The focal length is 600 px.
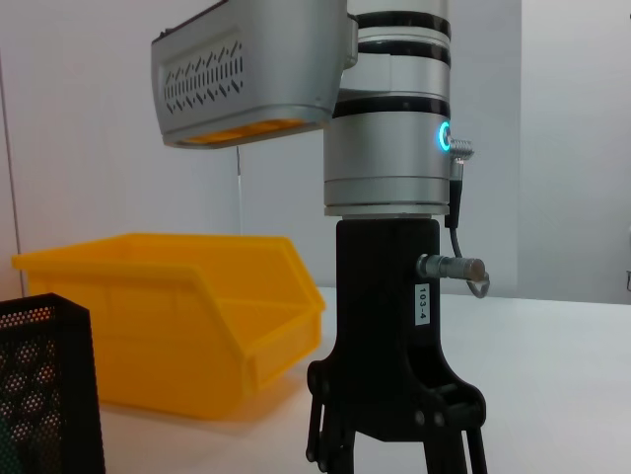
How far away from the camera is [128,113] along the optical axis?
674 millimetres

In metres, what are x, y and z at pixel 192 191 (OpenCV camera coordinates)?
(-0.152, -0.063, 0.788)

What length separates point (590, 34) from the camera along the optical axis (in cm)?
150.4

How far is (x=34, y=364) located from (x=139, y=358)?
0.126 meters

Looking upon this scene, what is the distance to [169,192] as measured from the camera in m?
0.742

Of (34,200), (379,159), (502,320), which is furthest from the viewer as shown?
(502,320)

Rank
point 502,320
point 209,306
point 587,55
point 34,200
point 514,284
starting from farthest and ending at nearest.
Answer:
point 587,55 → point 514,284 → point 502,320 → point 34,200 → point 209,306

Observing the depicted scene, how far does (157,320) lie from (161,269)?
4.1 cm

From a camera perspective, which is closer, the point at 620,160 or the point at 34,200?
the point at 34,200

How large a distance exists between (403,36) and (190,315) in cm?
26.3

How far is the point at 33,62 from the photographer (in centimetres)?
55.4

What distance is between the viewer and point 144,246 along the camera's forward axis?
0.582 metres

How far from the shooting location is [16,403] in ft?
1.061

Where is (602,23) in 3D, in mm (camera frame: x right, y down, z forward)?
(727, -535, 1499)

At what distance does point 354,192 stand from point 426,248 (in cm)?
3.5

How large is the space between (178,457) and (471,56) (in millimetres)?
605

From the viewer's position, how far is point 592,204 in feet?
5.109

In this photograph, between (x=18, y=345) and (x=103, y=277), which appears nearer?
(x=18, y=345)

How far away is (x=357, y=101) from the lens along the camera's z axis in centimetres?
22.4

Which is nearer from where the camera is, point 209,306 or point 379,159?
point 379,159

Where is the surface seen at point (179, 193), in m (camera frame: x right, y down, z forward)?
(-0.163, -0.059, 0.762)

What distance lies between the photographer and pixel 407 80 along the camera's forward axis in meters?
0.220

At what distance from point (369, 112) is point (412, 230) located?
0.155 ft
